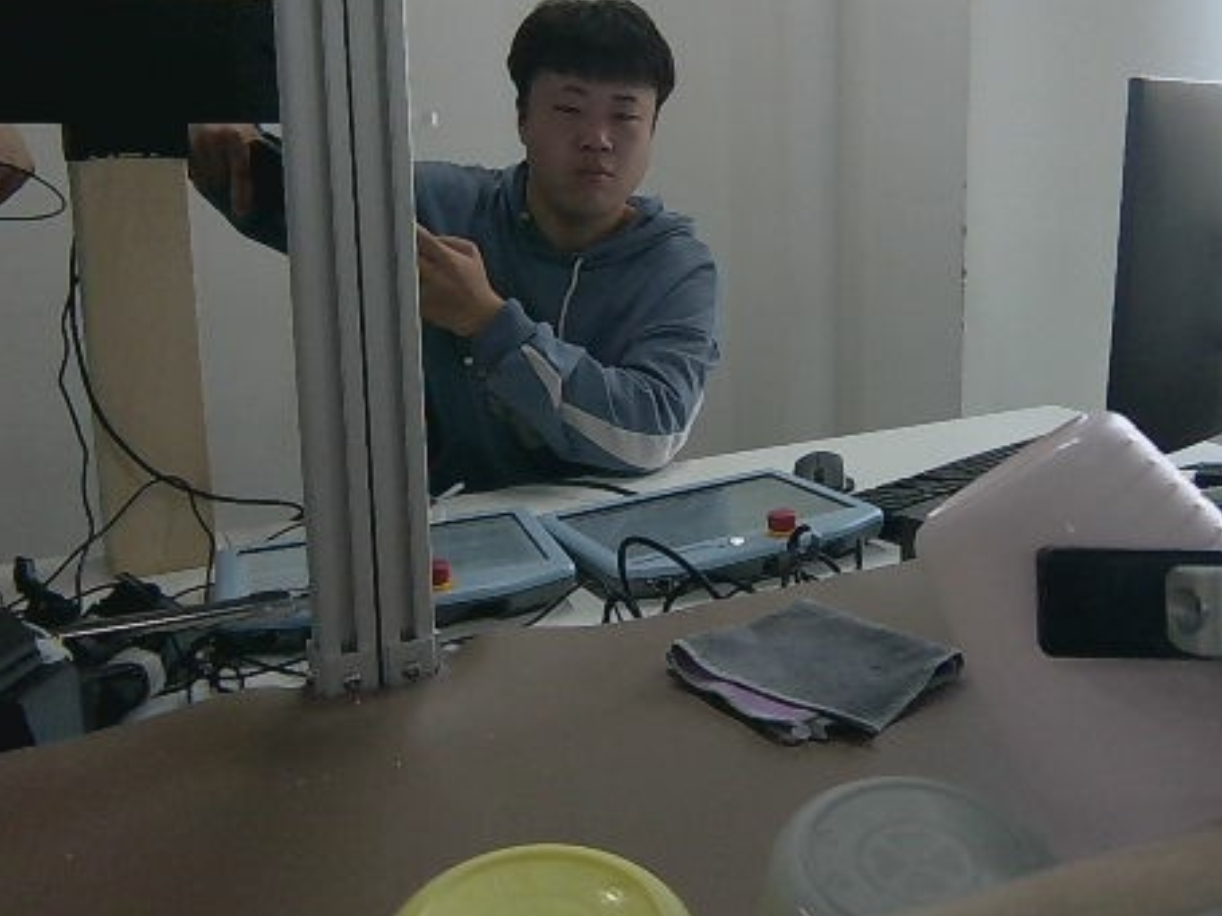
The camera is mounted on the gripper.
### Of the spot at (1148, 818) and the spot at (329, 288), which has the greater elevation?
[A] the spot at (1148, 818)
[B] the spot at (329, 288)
B

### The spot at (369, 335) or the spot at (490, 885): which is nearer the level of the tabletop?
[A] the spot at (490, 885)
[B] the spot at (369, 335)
A

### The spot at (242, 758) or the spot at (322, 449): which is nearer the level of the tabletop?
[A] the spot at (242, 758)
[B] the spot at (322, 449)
A

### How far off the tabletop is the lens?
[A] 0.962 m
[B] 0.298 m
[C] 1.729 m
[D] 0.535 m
B

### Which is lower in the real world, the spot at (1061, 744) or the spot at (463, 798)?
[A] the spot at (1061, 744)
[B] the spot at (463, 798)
B

